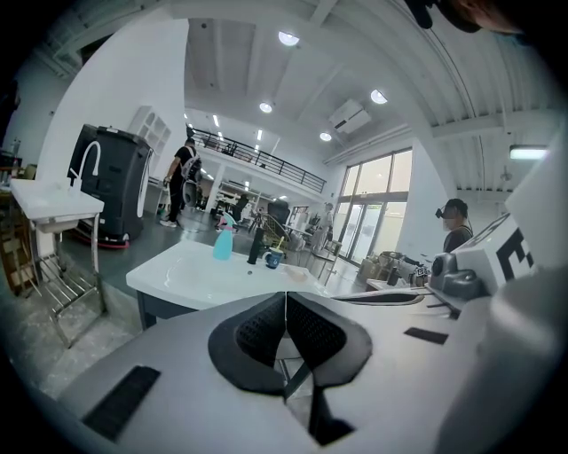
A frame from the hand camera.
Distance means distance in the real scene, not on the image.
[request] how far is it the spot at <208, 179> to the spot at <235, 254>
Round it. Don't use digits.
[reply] Six hundred twenty-seven centimetres
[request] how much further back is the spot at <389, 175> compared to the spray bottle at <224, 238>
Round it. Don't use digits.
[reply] Three hundred twenty-eight centimetres
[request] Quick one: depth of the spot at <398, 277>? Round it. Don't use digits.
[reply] One hundred three centimetres
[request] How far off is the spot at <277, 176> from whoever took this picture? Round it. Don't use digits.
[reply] Five hundred ninety-one centimetres
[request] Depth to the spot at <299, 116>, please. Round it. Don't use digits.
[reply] Four hundred eighty-six centimetres
